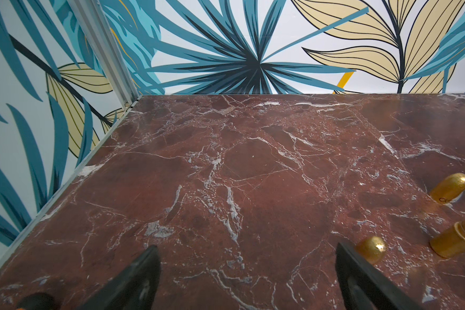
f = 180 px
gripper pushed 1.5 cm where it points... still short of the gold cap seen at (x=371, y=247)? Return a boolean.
true

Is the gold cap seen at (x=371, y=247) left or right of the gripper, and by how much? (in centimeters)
right 10.5 cm

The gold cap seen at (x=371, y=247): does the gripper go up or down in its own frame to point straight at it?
down

